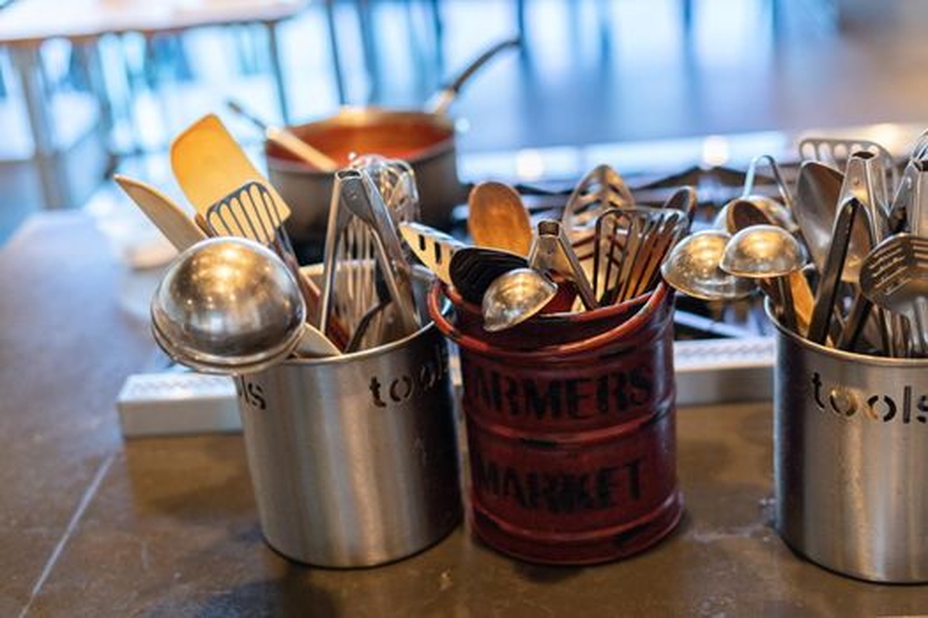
Report the depth value at the rusted red can. In meters, please. Answer in a sentence. -> The rusted red can sits 1.38 meters from the camera.
distance from the metal utensil canister at x=354, y=452 to the copper pot at x=384, y=142 (meters)? Answer in a sentence. -> As the crow flies, the metal utensil canister at x=354, y=452 to the copper pot at x=384, y=142 is 0.79 meters.
Let me check the distance from the rusted red can at x=571, y=429 to the metal tongs at x=365, y=262. In meters, please. Answer in a sentence. -> From the rusted red can at x=571, y=429 to the metal tongs at x=365, y=262 it is 0.23 meters.
What's the z-distance of the metal tongs at x=365, y=262 from the camera (meters)? Answer in a sentence. -> The distance from the camera to the metal tongs at x=365, y=262 comes out to 1.50 meters.
Depth of the copper pot at x=384, y=142 minus depth of point x=638, y=248 (meters)? Answer in a sentence. -> The depth of the copper pot at x=384, y=142 exceeds that of point x=638, y=248 by 0.76 meters.
